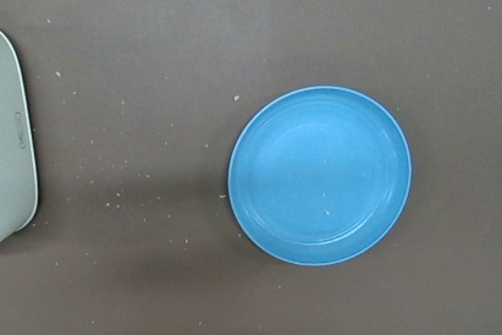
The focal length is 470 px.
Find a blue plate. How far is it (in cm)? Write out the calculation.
Pixel: (320, 165)
Edge pixels: (229, 175), (411, 175)
Span in pixels = 411 - 229 = 182 px
Real span ≈ 19.8 cm
Depth = focal length * real span / span in pixels = 470 * 19.8 / 182 = 51.1 cm
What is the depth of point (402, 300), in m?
0.573
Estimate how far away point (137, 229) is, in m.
0.558
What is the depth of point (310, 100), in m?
0.507
